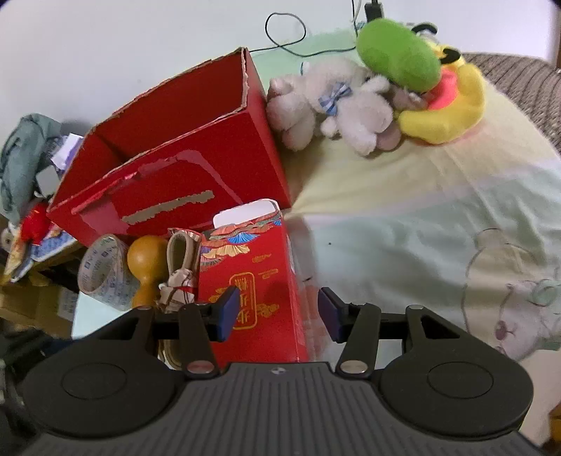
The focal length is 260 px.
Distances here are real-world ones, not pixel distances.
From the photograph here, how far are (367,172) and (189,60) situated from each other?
0.593 m

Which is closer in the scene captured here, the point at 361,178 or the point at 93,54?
the point at 361,178

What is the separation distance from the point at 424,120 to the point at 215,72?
0.268m

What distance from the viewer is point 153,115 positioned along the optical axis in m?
0.318

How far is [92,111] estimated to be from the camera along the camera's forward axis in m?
0.582

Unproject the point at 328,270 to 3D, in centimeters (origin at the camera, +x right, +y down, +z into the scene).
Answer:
(4.2, 3.7, 22.2)

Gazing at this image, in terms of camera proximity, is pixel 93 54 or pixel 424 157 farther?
pixel 93 54

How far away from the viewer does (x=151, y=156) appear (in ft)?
0.614

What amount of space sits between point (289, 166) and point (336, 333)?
23.0 centimetres

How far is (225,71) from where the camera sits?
0.974 ft

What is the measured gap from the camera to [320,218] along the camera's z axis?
248 millimetres

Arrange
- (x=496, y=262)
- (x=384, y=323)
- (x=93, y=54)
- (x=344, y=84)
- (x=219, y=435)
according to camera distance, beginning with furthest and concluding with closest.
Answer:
(x=93, y=54)
(x=344, y=84)
(x=496, y=262)
(x=384, y=323)
(x=219, y=435)

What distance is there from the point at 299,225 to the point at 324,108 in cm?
13.1

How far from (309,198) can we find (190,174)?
119 mm

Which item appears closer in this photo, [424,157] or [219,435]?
[219,435]

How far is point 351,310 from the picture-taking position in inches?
3.68

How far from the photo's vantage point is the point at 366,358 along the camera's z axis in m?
0.059

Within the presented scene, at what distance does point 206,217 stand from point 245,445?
0.238 meters

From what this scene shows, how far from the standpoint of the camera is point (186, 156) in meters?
0.194

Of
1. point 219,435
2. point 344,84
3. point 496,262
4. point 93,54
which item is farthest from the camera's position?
point 93,54

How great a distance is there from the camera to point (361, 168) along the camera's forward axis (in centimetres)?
26.4

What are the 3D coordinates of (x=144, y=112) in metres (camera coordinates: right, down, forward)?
(-0.191, -0.165, 0.310)

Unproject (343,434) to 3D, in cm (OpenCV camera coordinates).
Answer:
(1.1, 3.6, 3.4)
